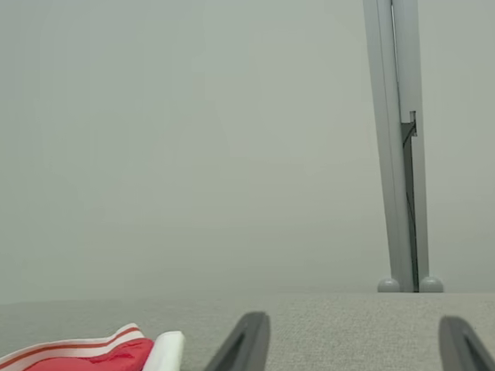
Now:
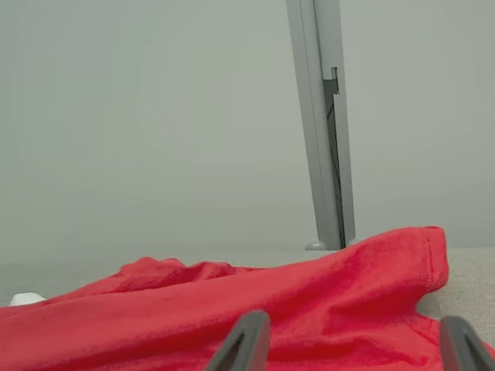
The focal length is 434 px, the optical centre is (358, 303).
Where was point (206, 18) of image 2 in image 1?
[292, 71]
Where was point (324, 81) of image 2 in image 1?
[402, 124]
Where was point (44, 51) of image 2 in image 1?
[144, 106]
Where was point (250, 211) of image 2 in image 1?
[325, 250]
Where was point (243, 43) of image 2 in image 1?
[326, 93]
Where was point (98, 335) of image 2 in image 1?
out of view
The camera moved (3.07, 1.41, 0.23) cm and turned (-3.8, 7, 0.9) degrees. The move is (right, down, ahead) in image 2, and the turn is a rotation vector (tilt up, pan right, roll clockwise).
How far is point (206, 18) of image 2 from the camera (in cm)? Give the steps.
Match in image 1: (292, 71)
Lens distortion: too large to triangulate
Depth ≈ 56.0 cm
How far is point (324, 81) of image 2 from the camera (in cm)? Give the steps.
Match in image 1: (402, 124)
Lens distortion: small
Without the rotation = (402, 124) rotated by (3.8, -7, -0.9) degrees = (346, 90)
Shift in x = 346 - 324 = 22 px
Pixels from centre = 346 - 358 = -12 px
Depth = (focal length · move right - pixels from centre · move ahead) / shift = (434 · 3.07 - (-12) · 0.23) / 22 = (1332.38 - (-2.76)) / 22 = 1335.14 / 22 = 60.7 cm
